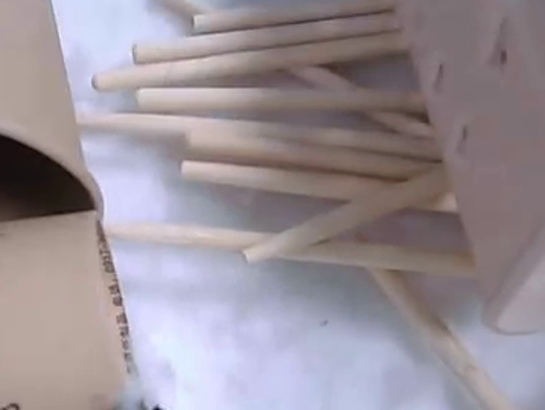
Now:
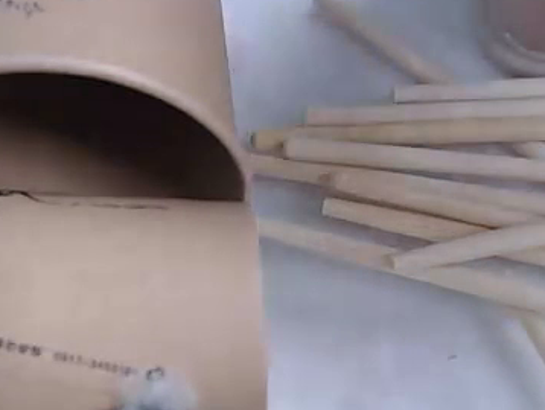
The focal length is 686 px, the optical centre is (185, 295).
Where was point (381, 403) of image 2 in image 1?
[265, 382]
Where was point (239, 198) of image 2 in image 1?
[88, 208]
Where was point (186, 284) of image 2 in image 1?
[29, 312]
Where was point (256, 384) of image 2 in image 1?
[117, 398]
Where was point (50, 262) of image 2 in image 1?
out of view
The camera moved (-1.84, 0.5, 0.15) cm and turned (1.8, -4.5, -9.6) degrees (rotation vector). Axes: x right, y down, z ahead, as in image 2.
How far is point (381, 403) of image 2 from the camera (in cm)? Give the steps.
Match in image 1: (265, 382)
Lens distortion: small
Corrected for the turn = (265, 382) rotated by (-1.8, 4.5, 9.6) degrees = (303, 422)
Parallax in x = 303 − 381 = -78 px
Pixels from centre = 303 − 185 = 118 px
Depth = (focal length × move right − pixels from centre × move ahead) / parallax = (686 × (-1.84) − 118 × 0.15) / (-78) = (-1262.24 − 17.7) / (-78) = -1279.94 / (-78) = 16.4 cm
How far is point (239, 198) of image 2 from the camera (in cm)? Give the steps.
Match in image 1: (88, 208)
Lens distortion: small
Corrected for the turn = (88, 208) rotated by (-1.8, 4.5, 9.6) degrees = (156, 220)
Parallax in x = 156 − 239 = -83 px
Pixels from centre = 156 − 185 = -29 px
Depth = (focal length × move right − pixels from centre × move ahead) / parallax = (686 × (-1.84) − (-29) × 0.15) / (-83) = (-1262.24 − (-4.35)) / (-83) = -1257.89 / (-83) = 15.2 cm
